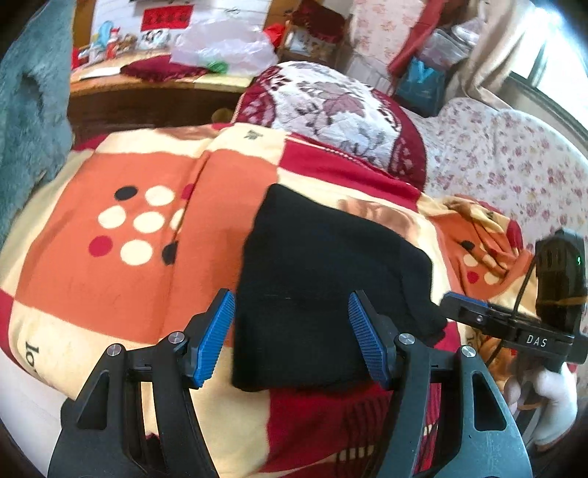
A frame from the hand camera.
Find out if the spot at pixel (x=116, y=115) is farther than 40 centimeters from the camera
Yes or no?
yes

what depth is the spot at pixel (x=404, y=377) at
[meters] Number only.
0.055

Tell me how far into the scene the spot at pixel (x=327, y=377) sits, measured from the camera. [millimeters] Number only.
132

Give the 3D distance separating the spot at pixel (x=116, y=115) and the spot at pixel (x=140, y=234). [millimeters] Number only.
730

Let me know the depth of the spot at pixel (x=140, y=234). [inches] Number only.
7.9

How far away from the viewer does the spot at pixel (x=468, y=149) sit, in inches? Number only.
20.2

